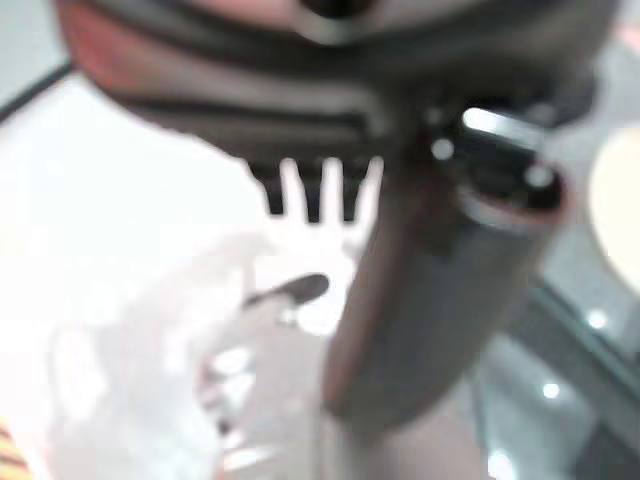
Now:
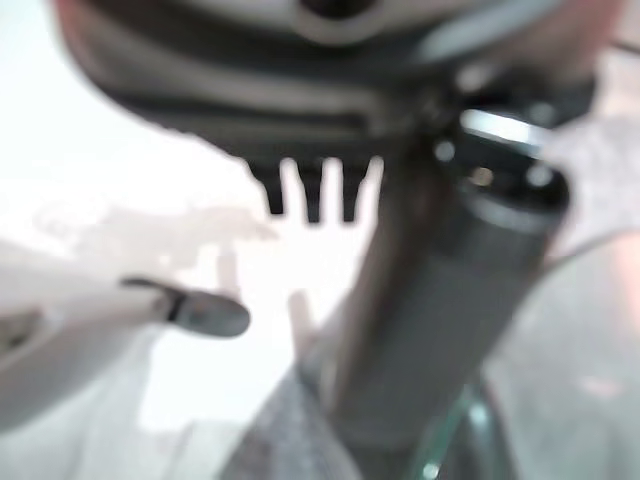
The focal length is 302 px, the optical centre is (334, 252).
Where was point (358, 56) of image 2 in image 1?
on the gripper
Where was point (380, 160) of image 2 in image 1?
on the gripper
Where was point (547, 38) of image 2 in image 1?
on the gripper
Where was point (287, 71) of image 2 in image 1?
on the gripper
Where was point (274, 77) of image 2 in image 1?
on the gripper
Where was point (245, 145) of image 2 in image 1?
on the gripper
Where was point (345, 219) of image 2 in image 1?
on the gripper
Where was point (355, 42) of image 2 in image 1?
on the gripper
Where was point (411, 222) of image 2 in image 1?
on the gripper
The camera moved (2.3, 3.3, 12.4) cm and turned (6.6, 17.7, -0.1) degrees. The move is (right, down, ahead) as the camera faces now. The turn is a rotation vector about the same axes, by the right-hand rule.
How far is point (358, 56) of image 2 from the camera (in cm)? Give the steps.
In image 1: it moves with the camera, so can't triangulate
Depth by eye ≈ 4.0 cm
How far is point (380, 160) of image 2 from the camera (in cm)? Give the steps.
In image 1: it moves with the camera, so can't triangulate
Depth by eye ≈ 6.5 cm
